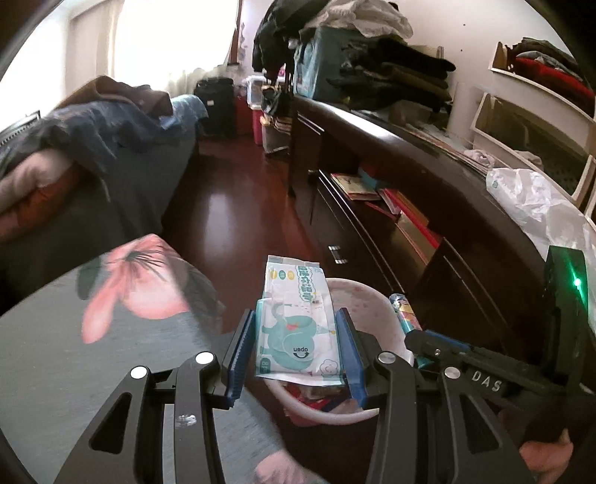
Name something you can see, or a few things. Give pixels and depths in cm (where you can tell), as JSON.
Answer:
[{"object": "bright window", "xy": [168, 41]}, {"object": "black suitcase", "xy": [214, 104], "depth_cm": 196.7}, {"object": "dark bed", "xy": [142, 179], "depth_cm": 64.6}, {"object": "waste bin", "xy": [369, 298], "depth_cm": 35.5}, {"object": "pink flower", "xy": [138, 287], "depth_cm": 21.8}, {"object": "white plastic bag", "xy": [529, 190]}]

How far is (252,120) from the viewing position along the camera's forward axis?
2.087 metres

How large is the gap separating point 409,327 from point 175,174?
50.17 inches

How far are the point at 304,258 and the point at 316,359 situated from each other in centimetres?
95.0

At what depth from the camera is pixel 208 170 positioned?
1.679 m

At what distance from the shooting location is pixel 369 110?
0.487m

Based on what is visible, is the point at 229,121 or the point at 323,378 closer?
the point at 323,378

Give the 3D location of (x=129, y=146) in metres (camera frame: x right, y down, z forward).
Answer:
(-0.516, -0.343, 0.513)

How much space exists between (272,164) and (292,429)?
184.4 cm

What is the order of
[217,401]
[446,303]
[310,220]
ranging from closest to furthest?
[217,401]
[446,303]
[310,220]

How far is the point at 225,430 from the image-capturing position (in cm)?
13.2

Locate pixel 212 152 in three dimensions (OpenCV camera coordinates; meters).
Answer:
(-0.802, -1.008, 1.968)

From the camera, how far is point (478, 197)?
0.753 feet

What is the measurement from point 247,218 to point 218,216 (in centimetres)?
17.6

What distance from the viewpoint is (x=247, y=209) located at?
4.275 ft

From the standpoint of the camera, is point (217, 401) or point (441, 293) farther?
point (441, 293)

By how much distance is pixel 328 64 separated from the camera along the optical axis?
0.620 meters

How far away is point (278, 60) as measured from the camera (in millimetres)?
1033
